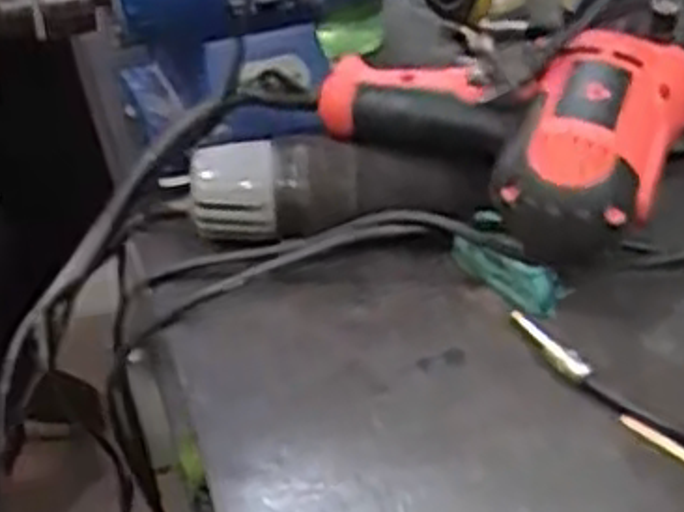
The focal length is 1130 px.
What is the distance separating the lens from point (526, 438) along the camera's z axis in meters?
0.502

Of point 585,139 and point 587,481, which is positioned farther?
point 585,139

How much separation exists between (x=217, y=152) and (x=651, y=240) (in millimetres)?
260

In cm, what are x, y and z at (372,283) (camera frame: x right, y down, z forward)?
(1.6, 1.4, 60.1)

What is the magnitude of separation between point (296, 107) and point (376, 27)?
0.838 ft

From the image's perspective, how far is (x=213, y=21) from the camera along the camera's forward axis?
0.698m

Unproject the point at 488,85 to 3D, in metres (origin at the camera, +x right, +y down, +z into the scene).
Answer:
(0.074, -0.087, 0.572)

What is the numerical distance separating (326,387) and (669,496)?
16.5 centimetres

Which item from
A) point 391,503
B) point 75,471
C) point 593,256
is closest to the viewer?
point 391,503

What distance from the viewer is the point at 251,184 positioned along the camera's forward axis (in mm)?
610

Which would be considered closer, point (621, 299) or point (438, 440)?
point (438, 440)

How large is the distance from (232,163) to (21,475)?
107.3 centimetres

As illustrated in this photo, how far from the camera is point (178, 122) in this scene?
0.662m

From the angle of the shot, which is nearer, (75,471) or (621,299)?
(621,299)

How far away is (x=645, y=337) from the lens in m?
0.559

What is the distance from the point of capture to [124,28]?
0.682 meters

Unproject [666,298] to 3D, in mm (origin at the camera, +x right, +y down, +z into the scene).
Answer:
(169, 22, 581)

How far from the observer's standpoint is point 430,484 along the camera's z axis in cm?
48.3

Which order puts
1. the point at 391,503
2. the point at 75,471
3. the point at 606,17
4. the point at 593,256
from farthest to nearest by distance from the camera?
the point at 75,471 > the point at 606,17 > the point at 593,256 > the point at 391,503

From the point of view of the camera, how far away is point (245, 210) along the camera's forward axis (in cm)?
60.9

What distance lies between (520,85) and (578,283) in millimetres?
109

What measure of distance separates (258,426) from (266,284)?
0.321ft

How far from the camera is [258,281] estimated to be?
58.9cm
